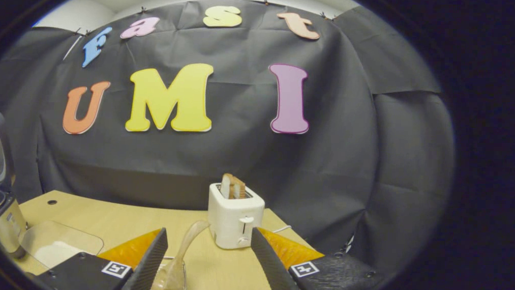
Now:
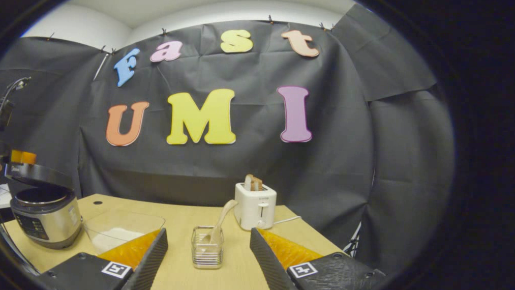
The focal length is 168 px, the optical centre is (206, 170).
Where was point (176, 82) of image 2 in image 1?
[143, 58]
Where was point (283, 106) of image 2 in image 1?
[276, 88]
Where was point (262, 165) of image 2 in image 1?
[244, 161]
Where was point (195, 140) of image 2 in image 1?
[160, 126]
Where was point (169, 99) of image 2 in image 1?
[132, 76]
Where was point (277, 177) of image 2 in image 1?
[263, 176]
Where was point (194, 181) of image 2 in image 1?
[157, 179]
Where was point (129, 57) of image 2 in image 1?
[100, 36]
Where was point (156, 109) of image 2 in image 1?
[117, 89]
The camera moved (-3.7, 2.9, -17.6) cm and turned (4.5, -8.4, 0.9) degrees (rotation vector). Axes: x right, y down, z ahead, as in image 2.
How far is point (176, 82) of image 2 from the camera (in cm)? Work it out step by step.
Match in image 1: (143, 58)
Lens distortion: too large to triangulate
Depth by eye ≈ 83.0 cm
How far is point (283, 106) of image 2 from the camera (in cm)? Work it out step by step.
Match in image 1: (276, 88)
Lens distortion: too large to triangulate
Depth by eye ≈ 67.0 cm
